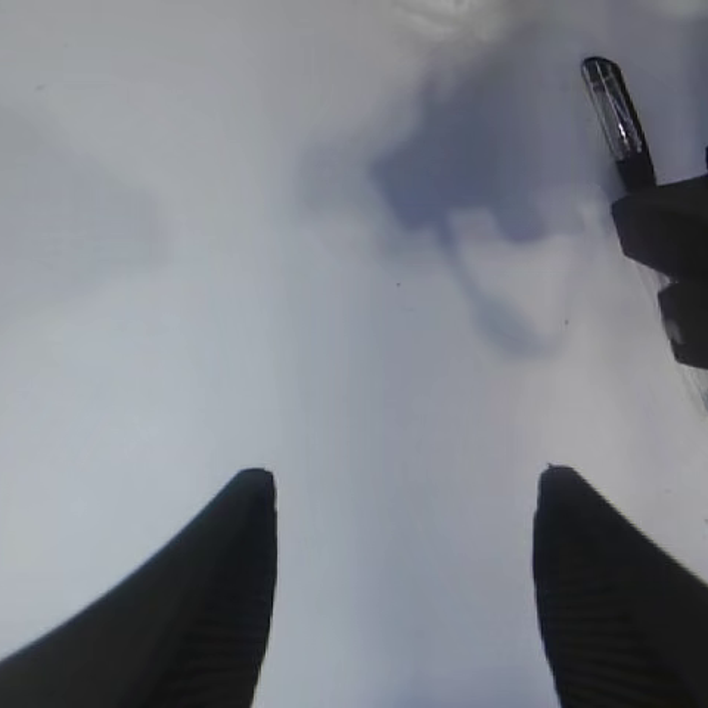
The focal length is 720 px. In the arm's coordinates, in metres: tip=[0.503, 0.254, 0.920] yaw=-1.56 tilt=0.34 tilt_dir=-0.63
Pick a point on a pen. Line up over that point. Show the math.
Pen: at (605, 81)
Going straight down, the gripper lands at: (318, 380)
Offset right in the image ≈ 0.104 m
Offset up in the image ≈ 0.109 m
Image right, in the arm's axes = (cos(yaw), sin(yaw)) = (cos(-1.56), sin(-1.56)) = (0.011, -1.000)
Image up, in the arm's axes = (-sin(yaw), cos(yaw)) = (1.000, 0.011)
Move = offset right * image right + offset up * image up = 0.104 * (0.011, -1.000) + 0.109 * (1.000, 0.011) = (0.110, -0.103) m
Goal = tip + move = (0.503, 0.254) + (0.110, -0.103) = (0.613, 0.151) m
Length of the move = sqrt(0.110^2 + (-0.103)^2) = 0.151 m
Lined up before the move (within 0.02 m)? 0.151 >= 0.02, so no
